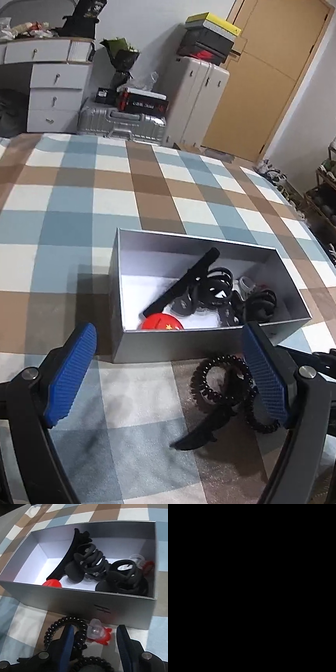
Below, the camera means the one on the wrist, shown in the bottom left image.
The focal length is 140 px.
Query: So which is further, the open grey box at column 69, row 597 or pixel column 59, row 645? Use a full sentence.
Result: Ranking the open grey box at column 69, row 597 and pixel column 59, row 645 by depth, the farther comes out as the open grey box at column 69, row 597.
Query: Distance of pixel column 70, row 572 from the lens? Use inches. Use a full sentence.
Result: The range from the camera to pixel column 70, row 572 is 6.9 inches.
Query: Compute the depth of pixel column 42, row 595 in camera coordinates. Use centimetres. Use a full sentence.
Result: In camera coordinates, pixel column 42, row 595 has a depth of 13.8 centimetres.
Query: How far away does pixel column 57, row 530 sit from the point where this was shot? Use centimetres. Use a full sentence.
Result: Measured from the camera, pixel column 57, row 530 is 18.1 centimetres away.
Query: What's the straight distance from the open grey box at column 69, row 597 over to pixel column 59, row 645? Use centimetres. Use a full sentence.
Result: A straight line from the open grey box at column 69, row 597 to pixel column 59, row 645 would be 4.4 centimetres long.
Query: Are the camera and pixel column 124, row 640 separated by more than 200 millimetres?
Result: No.
